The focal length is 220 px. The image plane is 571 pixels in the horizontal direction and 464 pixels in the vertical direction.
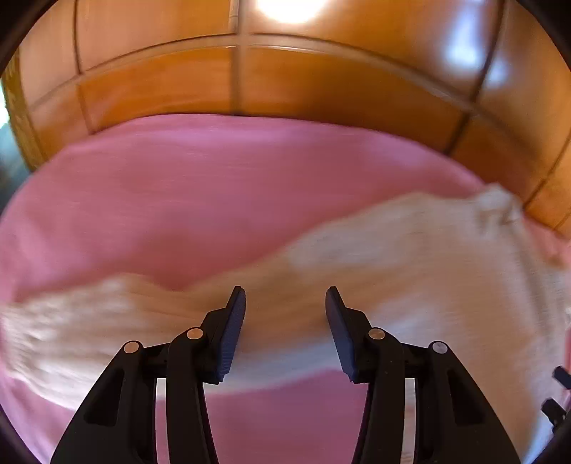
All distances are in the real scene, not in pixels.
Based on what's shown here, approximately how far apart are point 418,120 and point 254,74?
27.9 cm

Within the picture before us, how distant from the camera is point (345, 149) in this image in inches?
10.40

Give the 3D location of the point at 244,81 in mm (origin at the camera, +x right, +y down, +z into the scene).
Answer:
(-63, -245, 280)

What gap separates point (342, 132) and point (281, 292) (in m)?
0.245

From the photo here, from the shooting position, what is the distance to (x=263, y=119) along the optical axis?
29.2 centimetres

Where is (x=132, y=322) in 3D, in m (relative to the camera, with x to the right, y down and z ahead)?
(-0.108, 0.060, 0.121)

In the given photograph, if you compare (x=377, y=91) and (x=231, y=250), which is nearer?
(x=231, y=250)

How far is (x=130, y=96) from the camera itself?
28.2cm

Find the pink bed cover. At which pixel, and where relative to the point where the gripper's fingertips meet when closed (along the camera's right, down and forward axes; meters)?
(196,185), offset (-0.089, -0.087, 0.075)

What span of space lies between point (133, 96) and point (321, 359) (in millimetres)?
498

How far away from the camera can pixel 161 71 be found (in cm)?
25.2

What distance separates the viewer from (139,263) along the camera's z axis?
152 mm

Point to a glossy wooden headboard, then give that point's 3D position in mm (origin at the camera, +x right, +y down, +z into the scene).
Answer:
(285,82), at (1, -238, 278)

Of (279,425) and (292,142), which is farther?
(292,142)

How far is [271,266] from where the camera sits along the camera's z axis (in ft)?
0.530

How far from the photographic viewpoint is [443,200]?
0.211 metres

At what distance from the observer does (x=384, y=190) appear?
23.1 centimetres

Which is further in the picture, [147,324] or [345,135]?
[345,135]

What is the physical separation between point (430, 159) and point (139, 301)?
41.3 centimetres
